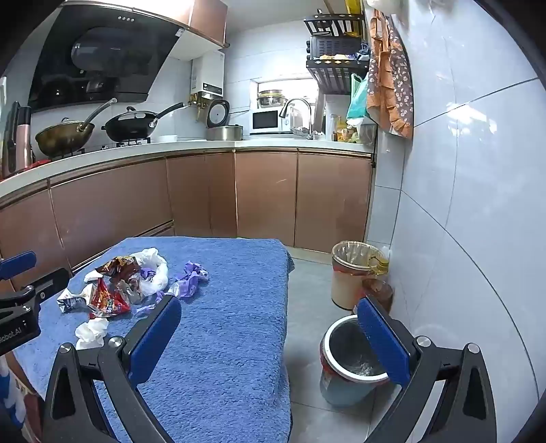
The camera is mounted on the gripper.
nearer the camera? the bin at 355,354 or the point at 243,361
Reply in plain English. That would be the point at 243,361.
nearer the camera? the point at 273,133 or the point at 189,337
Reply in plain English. That would be the point at 189,337.
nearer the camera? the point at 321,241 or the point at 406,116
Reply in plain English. That would be the point at 406,116.
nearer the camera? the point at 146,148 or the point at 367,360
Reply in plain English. That would be the point at 367,360.
